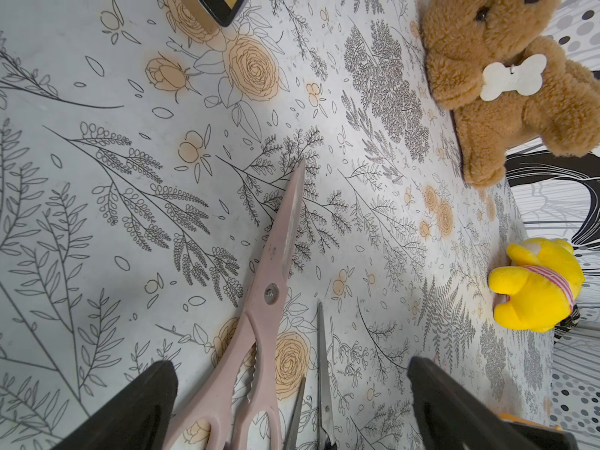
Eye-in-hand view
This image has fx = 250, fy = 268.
- sideways offset of the brown teddy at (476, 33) from fingertips: Right: 196 mm
- the pale pink scissors depth along approach from the fingertips: 14 mm
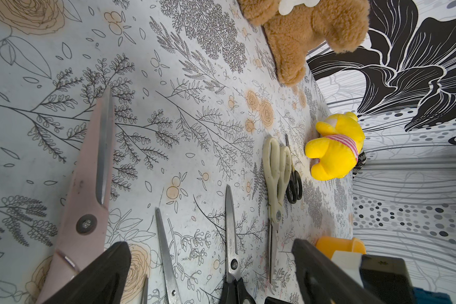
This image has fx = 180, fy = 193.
- sideways offset of the brown teddy from fingertips: Right: 177 mm
- the dark blue scissors at (294, 189) depth along approach from the fingertips: 191 mm
